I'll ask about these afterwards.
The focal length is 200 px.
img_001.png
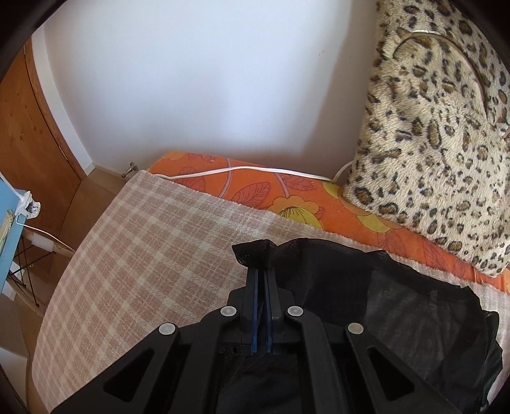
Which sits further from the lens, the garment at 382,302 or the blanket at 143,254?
blanket
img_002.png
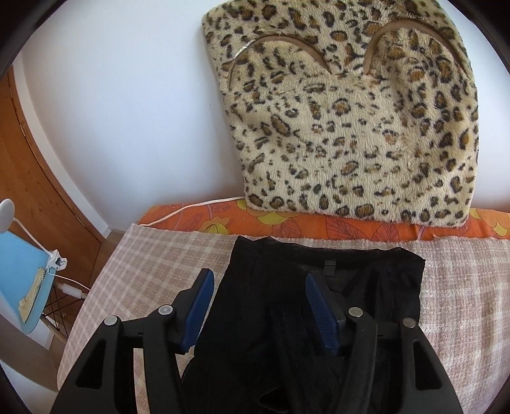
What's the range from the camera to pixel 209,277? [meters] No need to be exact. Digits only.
0.11
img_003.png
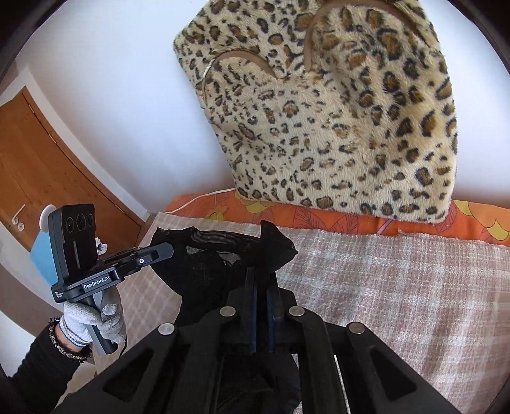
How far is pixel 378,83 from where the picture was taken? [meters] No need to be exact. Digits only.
0.13
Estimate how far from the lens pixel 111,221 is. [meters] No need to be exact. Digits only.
1.26
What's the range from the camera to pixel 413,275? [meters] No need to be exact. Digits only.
0.15
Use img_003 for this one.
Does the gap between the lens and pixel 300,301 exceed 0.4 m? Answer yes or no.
no
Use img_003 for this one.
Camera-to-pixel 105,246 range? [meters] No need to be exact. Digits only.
0.69
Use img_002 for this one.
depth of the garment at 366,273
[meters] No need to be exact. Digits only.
0.17
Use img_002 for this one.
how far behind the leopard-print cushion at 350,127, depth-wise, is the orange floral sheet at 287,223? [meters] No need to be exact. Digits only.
0.09
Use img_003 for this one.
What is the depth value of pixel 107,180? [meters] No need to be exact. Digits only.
1.24
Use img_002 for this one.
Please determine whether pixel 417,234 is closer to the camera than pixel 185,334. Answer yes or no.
no
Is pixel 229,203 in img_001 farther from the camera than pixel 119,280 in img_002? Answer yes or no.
no
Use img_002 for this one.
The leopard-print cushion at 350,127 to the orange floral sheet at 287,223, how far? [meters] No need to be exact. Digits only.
0.16
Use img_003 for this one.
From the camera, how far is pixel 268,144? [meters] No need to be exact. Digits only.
0.27
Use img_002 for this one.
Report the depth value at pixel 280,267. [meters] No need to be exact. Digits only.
0.22
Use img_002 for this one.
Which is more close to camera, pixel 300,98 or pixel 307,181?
pixel 300,98
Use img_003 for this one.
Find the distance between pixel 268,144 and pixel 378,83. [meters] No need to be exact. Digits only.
0.17
